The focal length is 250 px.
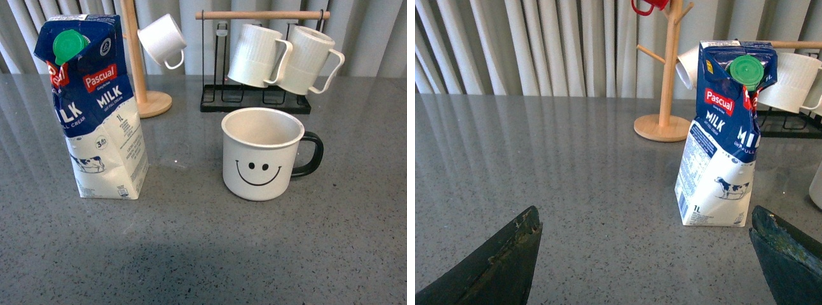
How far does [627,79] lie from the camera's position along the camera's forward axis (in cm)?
70.9

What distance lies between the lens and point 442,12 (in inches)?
25.85

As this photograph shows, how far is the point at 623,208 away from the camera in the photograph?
1.065 feet

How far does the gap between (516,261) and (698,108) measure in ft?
0.85

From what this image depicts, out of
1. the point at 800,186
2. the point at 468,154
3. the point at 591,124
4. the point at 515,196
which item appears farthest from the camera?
the point at 591,124

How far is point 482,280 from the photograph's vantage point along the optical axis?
0.06m

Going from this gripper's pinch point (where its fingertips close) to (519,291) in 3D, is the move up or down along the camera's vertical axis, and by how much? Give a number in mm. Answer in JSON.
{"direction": "down", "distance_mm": 24}

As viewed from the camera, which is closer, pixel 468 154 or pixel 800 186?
pixel 800 186

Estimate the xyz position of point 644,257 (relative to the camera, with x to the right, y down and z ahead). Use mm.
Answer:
(26, 104, 259)

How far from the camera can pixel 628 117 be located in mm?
620

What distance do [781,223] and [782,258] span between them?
0.01 m

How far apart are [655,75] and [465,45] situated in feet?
1.76

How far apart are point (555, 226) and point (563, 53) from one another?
1.789ft

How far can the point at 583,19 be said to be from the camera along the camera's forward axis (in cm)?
64.1

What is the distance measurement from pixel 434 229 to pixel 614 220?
0.674 ft

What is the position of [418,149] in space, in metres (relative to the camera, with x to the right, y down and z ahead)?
(-0.361, -0.012, 0.454)

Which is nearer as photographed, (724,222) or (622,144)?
(724,222)

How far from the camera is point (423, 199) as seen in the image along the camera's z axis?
333 millimetres

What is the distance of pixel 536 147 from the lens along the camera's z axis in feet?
1.54

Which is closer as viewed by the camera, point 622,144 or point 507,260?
point 507,260

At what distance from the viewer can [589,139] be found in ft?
1.66

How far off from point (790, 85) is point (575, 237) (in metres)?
0.45

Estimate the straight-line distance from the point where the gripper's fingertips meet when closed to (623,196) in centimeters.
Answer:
24.9

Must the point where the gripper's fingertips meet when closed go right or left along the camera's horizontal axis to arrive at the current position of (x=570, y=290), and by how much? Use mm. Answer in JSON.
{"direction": "left", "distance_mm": 51}

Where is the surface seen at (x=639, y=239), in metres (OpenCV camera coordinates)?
(0.024, 0.092, 0.280)

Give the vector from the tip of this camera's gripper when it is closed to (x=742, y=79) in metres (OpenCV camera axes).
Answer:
(0.099, -0.088, 0.117)

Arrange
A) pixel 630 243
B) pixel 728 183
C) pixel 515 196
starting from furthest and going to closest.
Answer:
pixel 515 196 → pixel 630 243 → pixel 728 183
